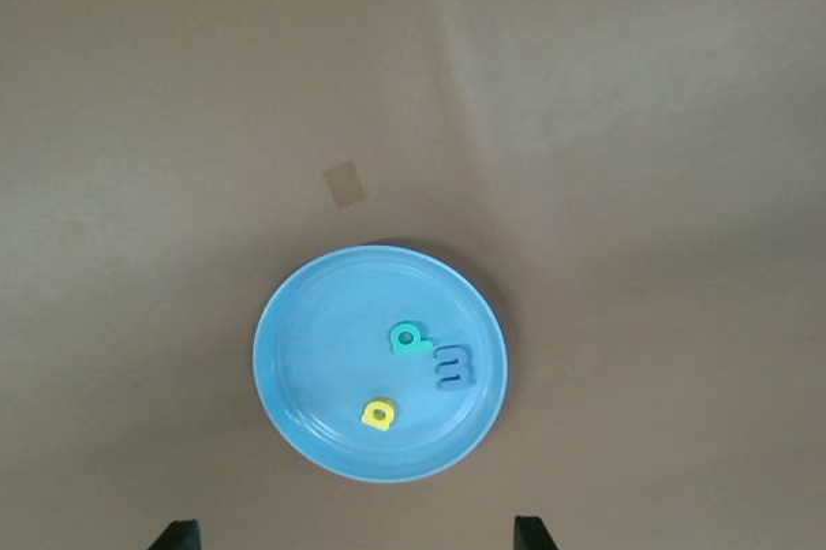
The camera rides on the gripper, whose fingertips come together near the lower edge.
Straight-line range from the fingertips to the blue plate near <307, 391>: 281 mm.
